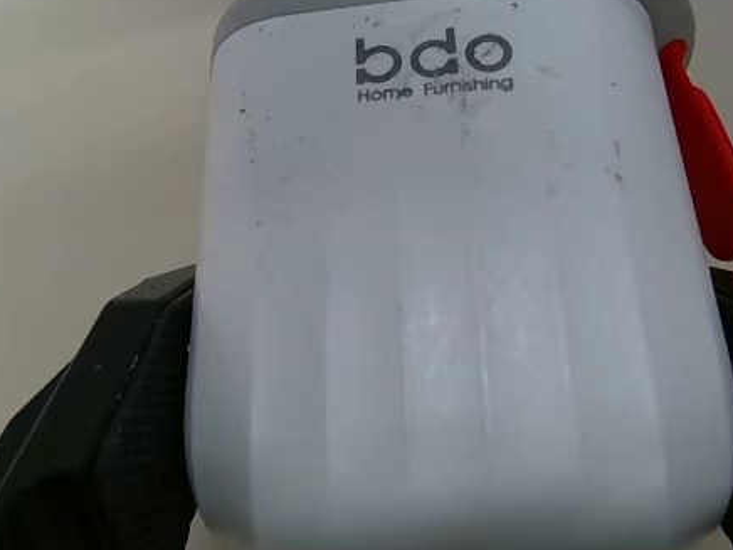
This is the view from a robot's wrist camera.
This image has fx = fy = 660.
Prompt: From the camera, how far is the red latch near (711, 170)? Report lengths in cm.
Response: 8.1 cm

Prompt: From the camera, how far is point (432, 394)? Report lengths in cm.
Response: 6.5 cm

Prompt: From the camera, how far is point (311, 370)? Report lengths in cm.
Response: 6.7 cm

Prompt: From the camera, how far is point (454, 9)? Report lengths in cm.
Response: 8.0 cm

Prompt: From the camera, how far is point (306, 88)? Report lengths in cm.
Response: 8.1 cm

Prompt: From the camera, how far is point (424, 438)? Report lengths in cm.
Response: 6.4 cm

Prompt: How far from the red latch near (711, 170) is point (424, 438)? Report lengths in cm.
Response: 5.1 cm

